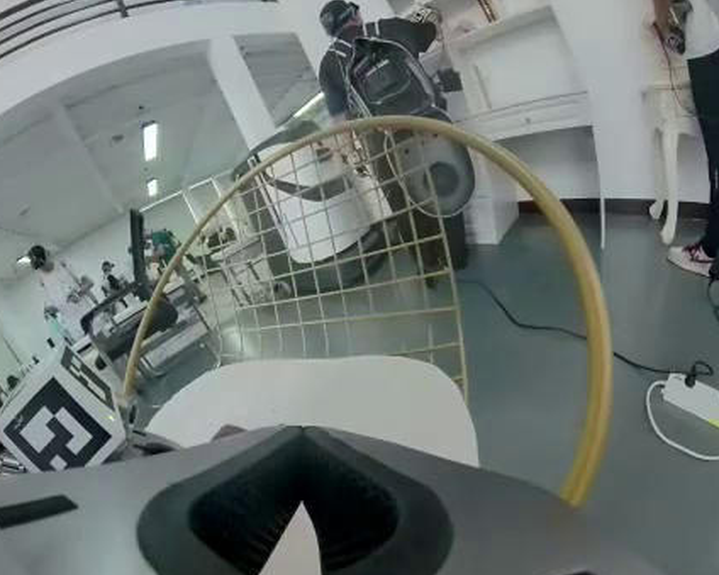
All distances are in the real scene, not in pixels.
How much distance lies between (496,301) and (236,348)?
1.46m

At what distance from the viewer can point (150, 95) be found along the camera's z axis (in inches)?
79.71

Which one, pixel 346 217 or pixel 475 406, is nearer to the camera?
pixel 475 406

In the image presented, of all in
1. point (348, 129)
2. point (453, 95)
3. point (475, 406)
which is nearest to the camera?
point (348, 129)

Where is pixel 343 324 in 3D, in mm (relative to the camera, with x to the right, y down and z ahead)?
(-80, 192, 1312)

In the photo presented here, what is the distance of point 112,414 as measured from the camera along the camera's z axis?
0.348ft

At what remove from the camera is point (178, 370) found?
1385 millimetres

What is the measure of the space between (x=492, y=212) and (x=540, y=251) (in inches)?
13.96

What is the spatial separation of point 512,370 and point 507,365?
0.03 m

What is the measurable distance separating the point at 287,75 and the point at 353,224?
3.57 metres

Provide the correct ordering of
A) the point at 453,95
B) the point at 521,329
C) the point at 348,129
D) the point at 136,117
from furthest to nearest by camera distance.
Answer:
1. the point at 136,117
2. the point at 453,95
3. the point at 521,329
4. the point at 348,129

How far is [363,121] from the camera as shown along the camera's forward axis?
28.2cm

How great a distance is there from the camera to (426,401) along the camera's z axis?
226 mm

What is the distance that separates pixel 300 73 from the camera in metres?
3.51

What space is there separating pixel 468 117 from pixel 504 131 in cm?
20.4

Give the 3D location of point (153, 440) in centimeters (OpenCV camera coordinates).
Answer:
(-18.4, 14.3, 16.5)

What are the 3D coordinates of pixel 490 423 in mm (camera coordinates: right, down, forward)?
(364, 352, 624)

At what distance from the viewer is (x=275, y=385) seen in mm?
316

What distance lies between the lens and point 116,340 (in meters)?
0.91

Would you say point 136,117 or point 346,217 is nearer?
point 346,217

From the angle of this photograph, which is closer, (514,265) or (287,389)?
(287,389)

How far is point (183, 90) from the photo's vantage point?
2.37 m

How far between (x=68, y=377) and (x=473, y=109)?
7.036ft
